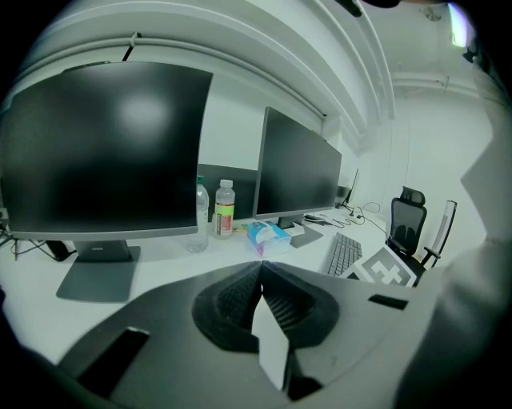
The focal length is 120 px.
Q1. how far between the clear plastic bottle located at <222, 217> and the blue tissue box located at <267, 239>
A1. 15.8 centimetres

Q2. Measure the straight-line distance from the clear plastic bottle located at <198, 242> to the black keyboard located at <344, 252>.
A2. 50.4 centimetres

